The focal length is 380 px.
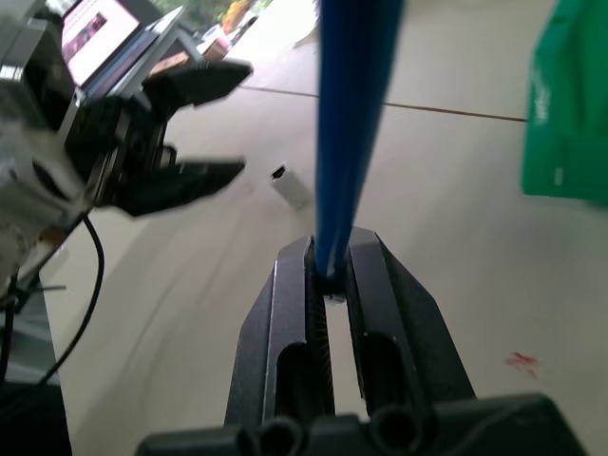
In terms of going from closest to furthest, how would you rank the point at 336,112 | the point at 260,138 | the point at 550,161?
the point at 336,112 < the point at 550,161 < the point at 260,138

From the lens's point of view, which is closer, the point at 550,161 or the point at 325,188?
the point at 325,188

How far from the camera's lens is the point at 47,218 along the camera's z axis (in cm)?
22.1

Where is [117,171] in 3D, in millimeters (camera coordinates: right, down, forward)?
(-108, -34, 222)

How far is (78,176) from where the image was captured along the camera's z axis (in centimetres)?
21.3

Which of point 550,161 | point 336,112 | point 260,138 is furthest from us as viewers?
point 260,138

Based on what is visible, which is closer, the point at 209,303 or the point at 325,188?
the point at 325,188

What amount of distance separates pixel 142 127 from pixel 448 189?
0.204m

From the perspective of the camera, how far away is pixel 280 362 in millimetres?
63

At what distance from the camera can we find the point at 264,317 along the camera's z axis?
71mm

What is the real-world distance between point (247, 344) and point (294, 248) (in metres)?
0.028

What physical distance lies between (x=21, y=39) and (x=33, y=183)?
0.073m

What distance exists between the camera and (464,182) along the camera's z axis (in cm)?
24.2

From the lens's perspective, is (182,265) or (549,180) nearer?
(549,180)

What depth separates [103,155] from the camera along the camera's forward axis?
0.708 ft

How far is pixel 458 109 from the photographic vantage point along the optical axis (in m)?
0.284

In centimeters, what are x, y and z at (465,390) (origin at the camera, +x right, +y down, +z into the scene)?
(2.7, 2.7, 6.1)

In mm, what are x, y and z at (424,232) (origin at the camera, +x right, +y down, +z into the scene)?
(78, 3, 234)

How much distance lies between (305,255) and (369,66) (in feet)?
0.158

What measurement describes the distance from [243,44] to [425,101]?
0.457 m

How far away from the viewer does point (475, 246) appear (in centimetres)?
21.3

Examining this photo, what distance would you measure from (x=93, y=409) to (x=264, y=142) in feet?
0.965

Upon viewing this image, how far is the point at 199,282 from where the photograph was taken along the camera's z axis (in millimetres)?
324
